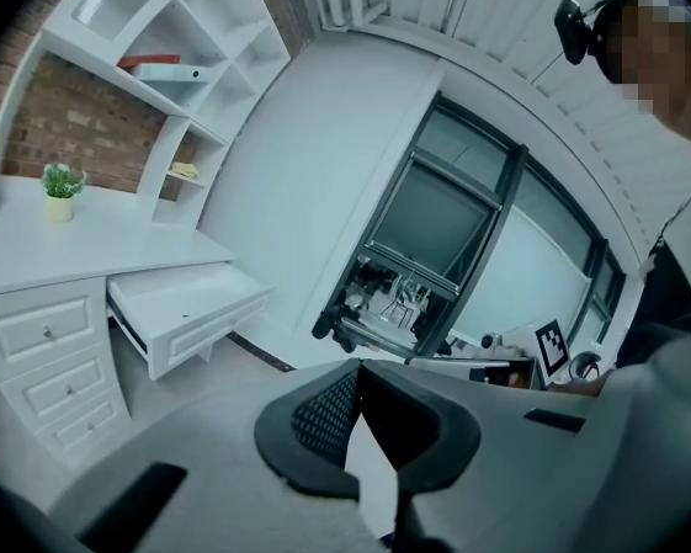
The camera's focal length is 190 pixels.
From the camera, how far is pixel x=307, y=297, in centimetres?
120 centimetres
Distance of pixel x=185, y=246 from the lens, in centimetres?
66 centimetres
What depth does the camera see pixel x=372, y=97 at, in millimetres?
951 millimetres
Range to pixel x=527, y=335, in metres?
0.14 metres
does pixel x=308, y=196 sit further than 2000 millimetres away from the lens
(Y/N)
N
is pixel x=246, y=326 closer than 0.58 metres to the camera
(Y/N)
N
